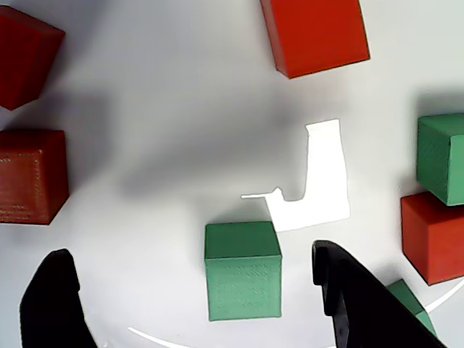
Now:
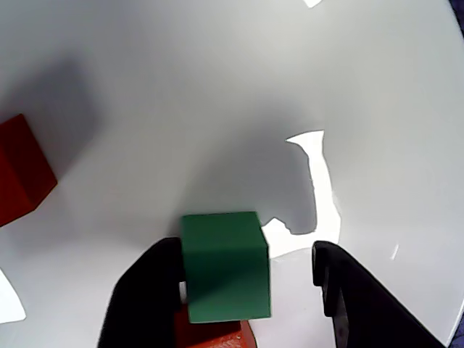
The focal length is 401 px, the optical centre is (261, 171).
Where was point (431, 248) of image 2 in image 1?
out of view
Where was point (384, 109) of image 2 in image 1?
out of view
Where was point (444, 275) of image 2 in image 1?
out of view
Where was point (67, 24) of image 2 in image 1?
out of view
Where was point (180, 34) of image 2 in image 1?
out of view
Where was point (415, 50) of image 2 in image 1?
out of view
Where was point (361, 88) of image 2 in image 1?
out of view
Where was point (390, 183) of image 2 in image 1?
out of view
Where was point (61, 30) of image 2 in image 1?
out of view
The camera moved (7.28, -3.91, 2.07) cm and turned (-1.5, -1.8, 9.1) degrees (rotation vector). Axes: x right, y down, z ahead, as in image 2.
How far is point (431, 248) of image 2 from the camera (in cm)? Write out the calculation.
Match in image 1: out of view, so can't triangulate
Depth by eye ≈ 12.7 cm
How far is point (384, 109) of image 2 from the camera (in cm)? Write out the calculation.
Match in image 1: out of view, so can't triangulate
Depth by eye ≈ 10.9 cm
